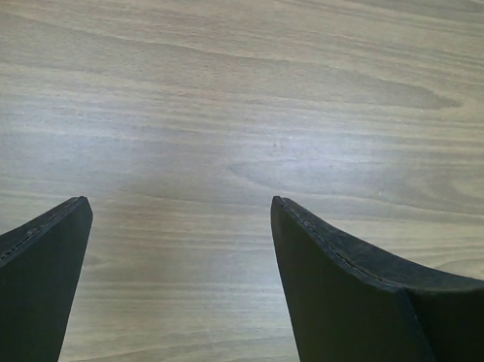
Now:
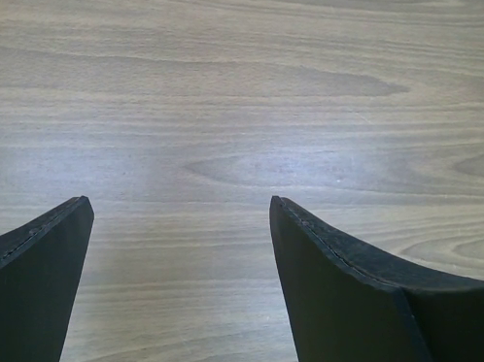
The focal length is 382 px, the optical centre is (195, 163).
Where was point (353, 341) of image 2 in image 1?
on the gripper
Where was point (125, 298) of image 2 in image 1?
[158, 296]
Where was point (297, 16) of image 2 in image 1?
[356, 17]
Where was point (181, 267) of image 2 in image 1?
[216, 269]
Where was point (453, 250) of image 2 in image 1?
[483, 271]
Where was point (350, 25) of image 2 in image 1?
[408, 31]
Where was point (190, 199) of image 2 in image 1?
[231, 201]
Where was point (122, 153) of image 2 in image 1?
[166, 148]
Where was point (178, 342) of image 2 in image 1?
[207, 343]
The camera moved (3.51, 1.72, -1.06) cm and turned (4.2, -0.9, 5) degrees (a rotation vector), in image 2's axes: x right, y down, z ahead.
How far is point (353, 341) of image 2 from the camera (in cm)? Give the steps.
In image 1: it moves with the camera, so can't triangulate
Depth ≈ 7.5 cm
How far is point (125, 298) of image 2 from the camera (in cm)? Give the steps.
In image 1: (158, 296)
Lens distortion: small
Without the rotation = (158, 296) rotated by (-4.2, 0.9, -5) degrees = (176, 331)
Shift in x = 176 - 125 = 51 px
Pixels from centre = 176 - 195 = -19 px
Depth = (focal length * move right - pixels from centre * move ahead) / shift = (382 * 3.51 - (-19) * (-1.06)) / 51 = (1340.82 - 20.14) / 51 = 1320.68 / 51 = 25.9 cm
